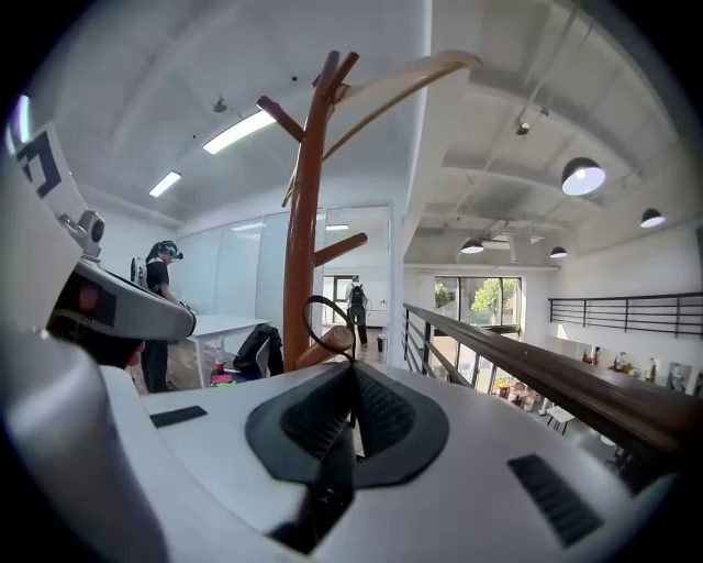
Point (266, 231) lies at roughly 2479 mm from the camera.
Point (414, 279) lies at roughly 4630 mm from the camera.
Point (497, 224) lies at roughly 3655 mm from the camera.
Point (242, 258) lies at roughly 2534 mm from the camera.
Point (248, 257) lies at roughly 2504 mm from the camera.
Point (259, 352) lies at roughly 1030 mm from the camera.
